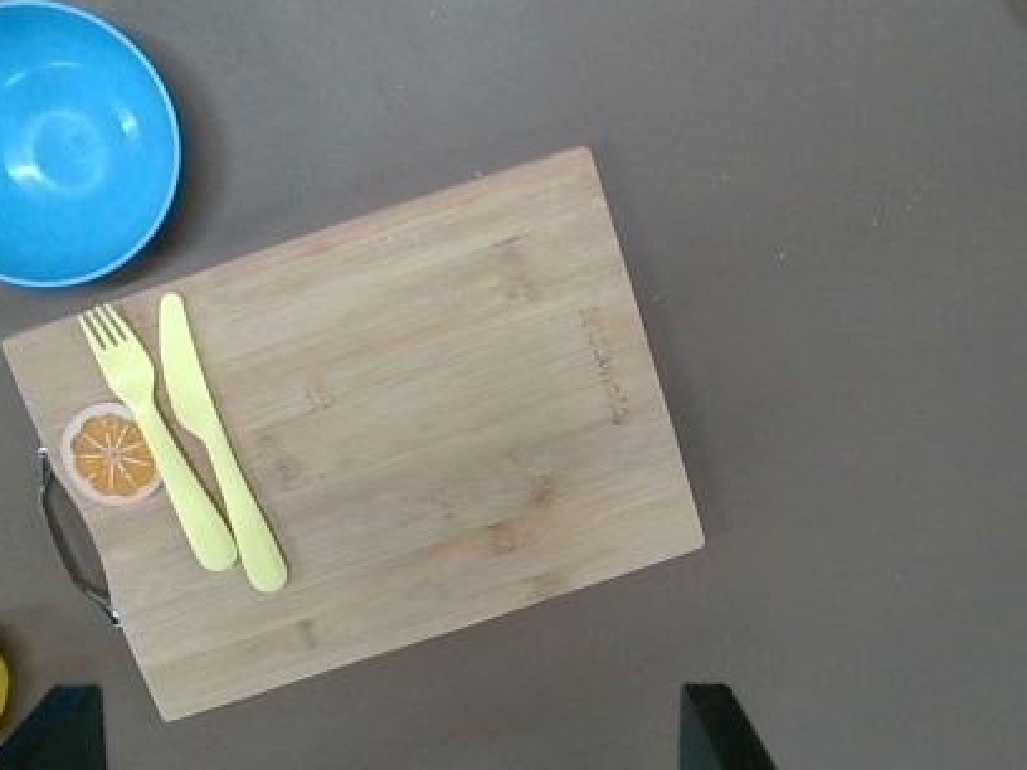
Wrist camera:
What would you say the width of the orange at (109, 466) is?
about 4.8 centimetres
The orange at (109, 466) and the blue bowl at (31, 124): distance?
about 18.3 centimetres
